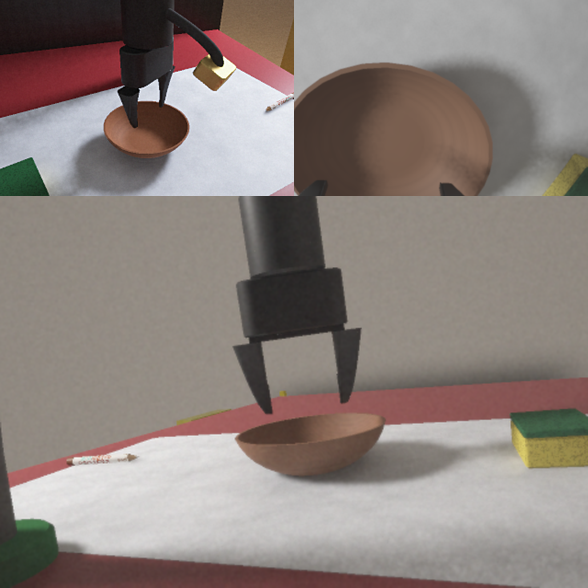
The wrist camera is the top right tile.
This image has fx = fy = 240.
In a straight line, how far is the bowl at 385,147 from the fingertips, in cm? ~5.5 cm
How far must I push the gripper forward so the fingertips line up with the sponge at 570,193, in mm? ~28 mm
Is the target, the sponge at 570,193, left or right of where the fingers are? right
